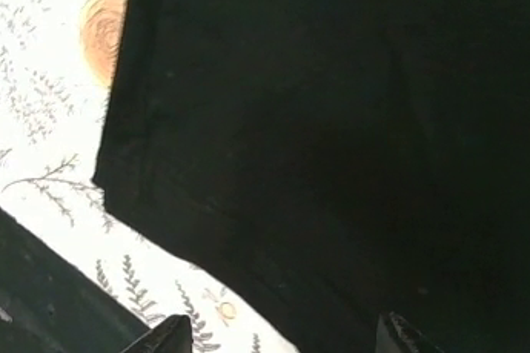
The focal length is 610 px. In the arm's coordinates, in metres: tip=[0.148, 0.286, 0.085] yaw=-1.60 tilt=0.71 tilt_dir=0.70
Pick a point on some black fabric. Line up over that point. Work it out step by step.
Black fabric: at (383, 88)
Going straight down, the gripper lands at: (380, 250)
Error right in the image ≈ -0.002 m
Error up in the image ≈ 0.052 m
Image right, in the arm's axes = (cos(yaw), sin(yaw)) = (cos(-1.60), sin(-1.60)) = (-0.029, -1.000)
Image up, in the arm's axes = (-sin(yaw), cos(yaw)) = (1.000, -0.029)
Move = error right · image right + error up · image up = -0.002 · (-0.029, -1.000) + 0.052 · (1.000, -0.029) = (0.052, 0.000) m
New position = tip + move = (0.148, 0.286) + (0.052, 0.000) = (0.200, 0.286) m
Distance to move = √(0.052² + 0.000²) = 0.052 m
Already lined up (within 0.02 m)? 0.052 ≥ 0.02, so no
